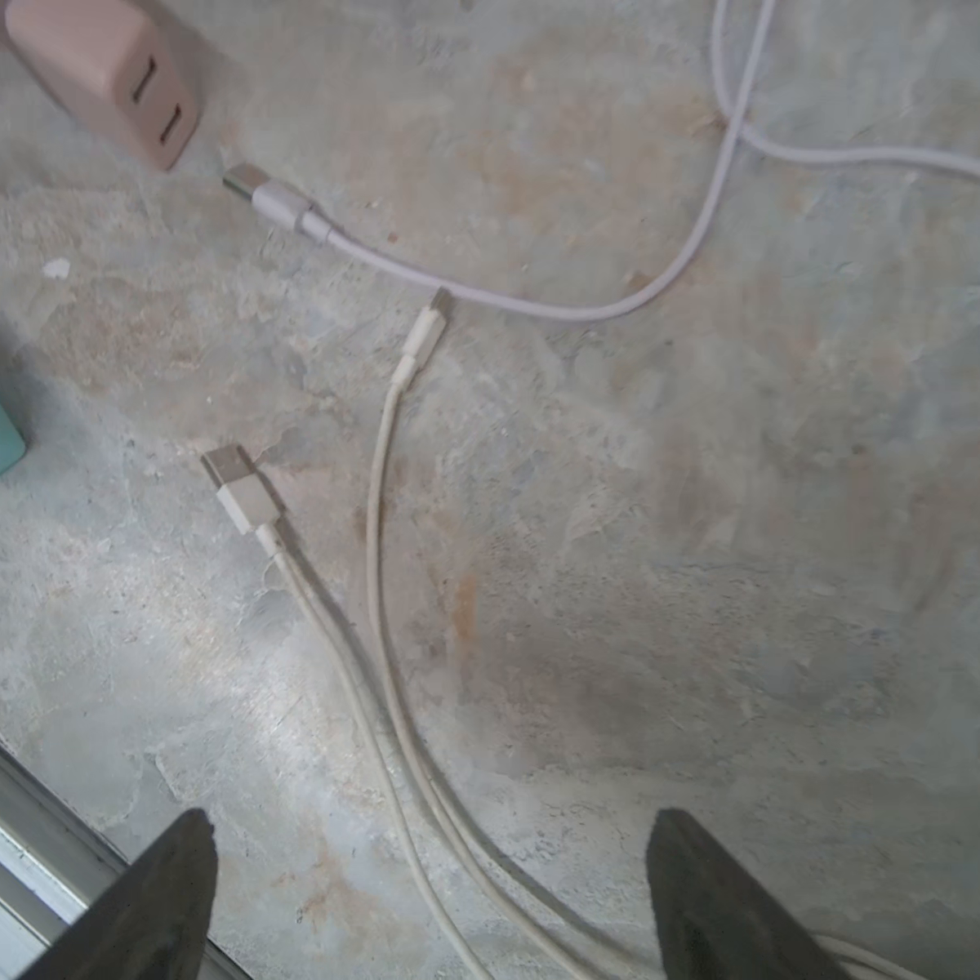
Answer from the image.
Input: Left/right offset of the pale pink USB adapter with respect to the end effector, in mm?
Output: Best guess: 97 millimetres to the left.
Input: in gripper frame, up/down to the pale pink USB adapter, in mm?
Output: 129 millimetres up relative to the gripper axis.
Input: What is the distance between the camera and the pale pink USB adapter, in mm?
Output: Approximately 158 millimetres.
